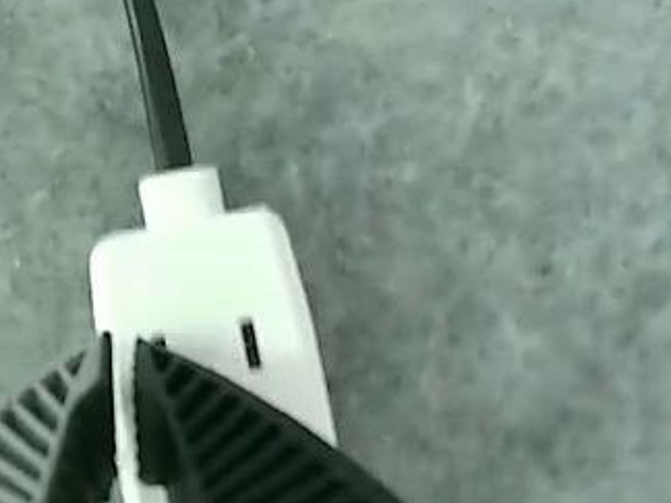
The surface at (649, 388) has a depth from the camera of 14.5 centimeters.
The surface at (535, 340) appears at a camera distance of 14.1 centimeters.
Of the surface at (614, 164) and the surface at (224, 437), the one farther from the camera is the surface at (614, 164).
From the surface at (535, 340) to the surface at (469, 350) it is 1.0 centimeters.
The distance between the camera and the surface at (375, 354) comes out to 13.7 centimeters.
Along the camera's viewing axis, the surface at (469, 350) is 13.9 centimeters out.
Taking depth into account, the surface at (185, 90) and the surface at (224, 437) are 5.2 centimeters apart.
